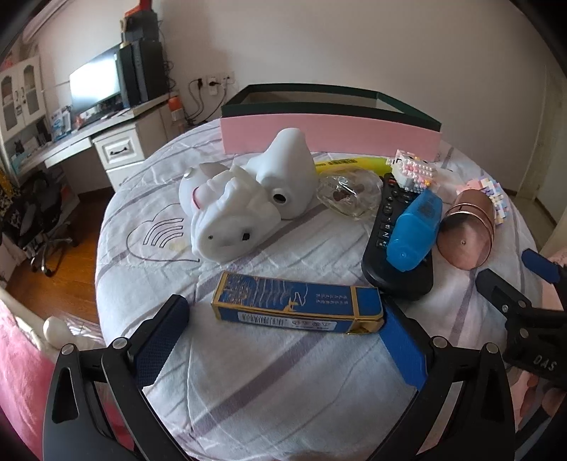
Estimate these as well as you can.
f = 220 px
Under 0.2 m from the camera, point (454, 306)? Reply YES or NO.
YES
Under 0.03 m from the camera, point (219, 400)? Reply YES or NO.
NO
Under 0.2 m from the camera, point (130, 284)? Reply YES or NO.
YES
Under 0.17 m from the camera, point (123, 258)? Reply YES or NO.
YES
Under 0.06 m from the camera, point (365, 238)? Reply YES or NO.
NO
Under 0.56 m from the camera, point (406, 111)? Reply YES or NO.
YES
